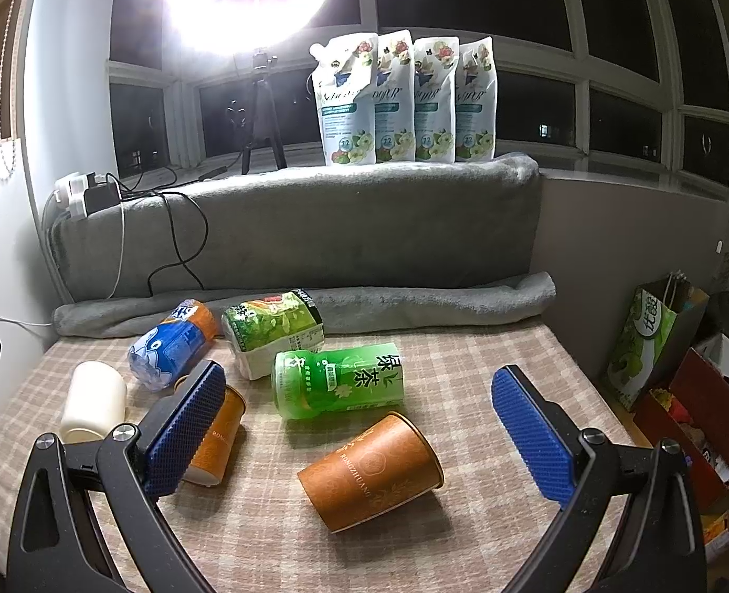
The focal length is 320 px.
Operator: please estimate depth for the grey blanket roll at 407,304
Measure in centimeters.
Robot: 39.5 cm, roughly.
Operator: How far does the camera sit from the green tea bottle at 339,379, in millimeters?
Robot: Estimated at 273 mm.
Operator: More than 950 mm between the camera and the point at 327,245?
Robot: no
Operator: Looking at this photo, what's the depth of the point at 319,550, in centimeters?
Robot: I'd estimate 17.7 cm.
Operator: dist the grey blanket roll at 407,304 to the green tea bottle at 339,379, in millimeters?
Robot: Just about 156 mm.
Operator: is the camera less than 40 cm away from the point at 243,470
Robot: yes
